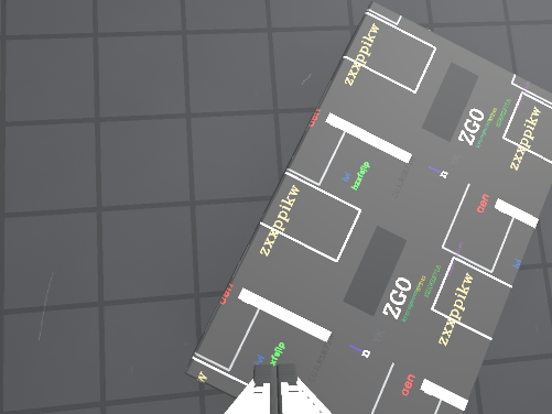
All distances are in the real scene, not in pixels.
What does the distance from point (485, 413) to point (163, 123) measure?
19.6 centimetres

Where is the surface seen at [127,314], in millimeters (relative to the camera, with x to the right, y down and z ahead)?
(-64, 46, 176)

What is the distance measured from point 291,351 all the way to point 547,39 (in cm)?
20.1

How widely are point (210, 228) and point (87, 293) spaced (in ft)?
0.195

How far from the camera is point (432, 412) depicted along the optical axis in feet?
0.495

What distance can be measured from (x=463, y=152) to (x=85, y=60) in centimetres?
17.1

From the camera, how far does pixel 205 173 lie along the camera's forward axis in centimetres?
18.4

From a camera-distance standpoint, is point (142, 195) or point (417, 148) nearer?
point (417, 148)

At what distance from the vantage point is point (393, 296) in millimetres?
153

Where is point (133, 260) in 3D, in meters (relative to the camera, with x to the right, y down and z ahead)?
(-0.063, 0.023, 0.178)

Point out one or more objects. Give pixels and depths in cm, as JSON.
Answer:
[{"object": "box", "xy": [392, 236], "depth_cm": 15.5}]

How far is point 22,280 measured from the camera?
0.571 ft

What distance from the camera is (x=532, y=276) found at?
193 millimetres

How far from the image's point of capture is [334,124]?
0.156 meters

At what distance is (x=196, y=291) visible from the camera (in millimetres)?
180

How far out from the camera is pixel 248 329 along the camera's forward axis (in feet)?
0.485
